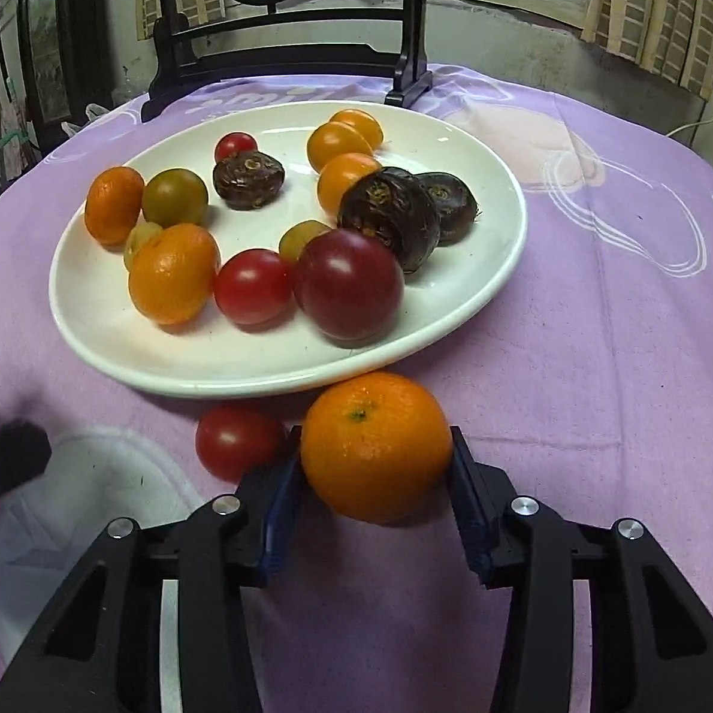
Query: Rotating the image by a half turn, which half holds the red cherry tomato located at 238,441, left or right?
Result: right
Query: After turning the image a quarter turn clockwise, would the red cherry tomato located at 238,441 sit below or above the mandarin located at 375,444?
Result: above
